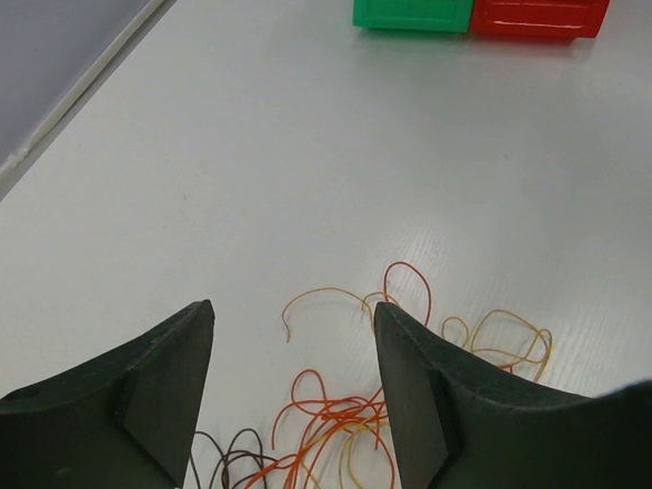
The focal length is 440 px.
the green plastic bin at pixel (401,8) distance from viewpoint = 45 centimetres
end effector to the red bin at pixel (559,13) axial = 37 centimetres
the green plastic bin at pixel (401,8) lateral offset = right 10 centimetres
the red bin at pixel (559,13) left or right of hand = right
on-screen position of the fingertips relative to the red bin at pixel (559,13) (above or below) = below
